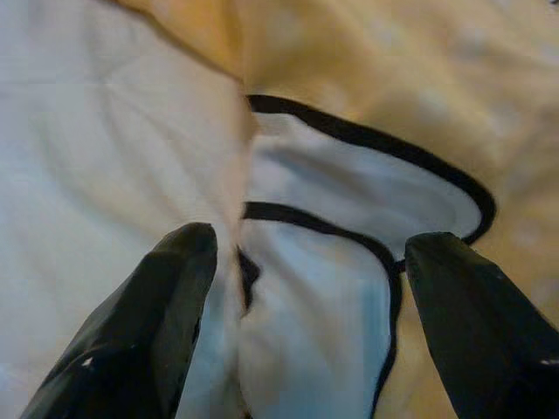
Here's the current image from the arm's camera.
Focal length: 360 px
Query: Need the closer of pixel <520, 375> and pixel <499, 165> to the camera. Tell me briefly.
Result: Of pixel <520, 375> and pixel <499, 165>, the camera is closer to pixel <520, 375>.
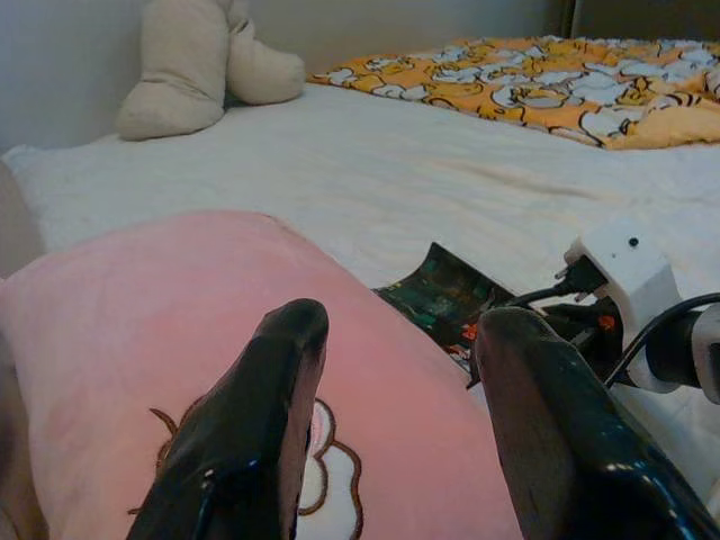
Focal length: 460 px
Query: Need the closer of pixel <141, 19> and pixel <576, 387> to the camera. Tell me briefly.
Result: Of pixel <141, 19> and pixel <576, 387>, the camera is closer to pixel <576, 387>.
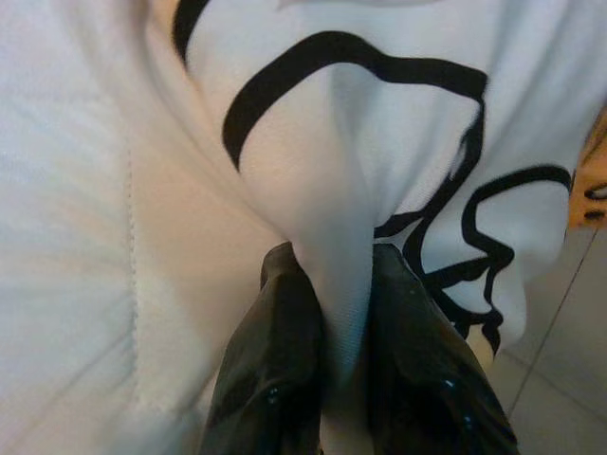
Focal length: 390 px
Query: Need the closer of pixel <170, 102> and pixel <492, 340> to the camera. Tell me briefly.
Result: Of pixel <170, 102> and pixel <492, 340>, the camera is closer to pixel <170, 102>.
